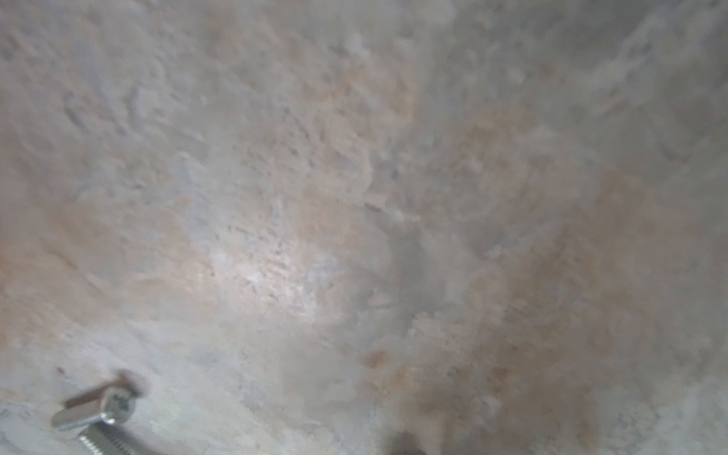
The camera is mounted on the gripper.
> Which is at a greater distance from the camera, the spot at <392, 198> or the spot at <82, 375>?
The spot at <82, 375>
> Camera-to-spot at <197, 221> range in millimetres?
Around 80 mm
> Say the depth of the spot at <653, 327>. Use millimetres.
Around 70 mm
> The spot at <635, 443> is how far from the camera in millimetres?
Around 81 mm
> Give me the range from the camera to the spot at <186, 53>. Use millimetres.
Around 68 mm
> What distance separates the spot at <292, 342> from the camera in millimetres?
Around 87 mm
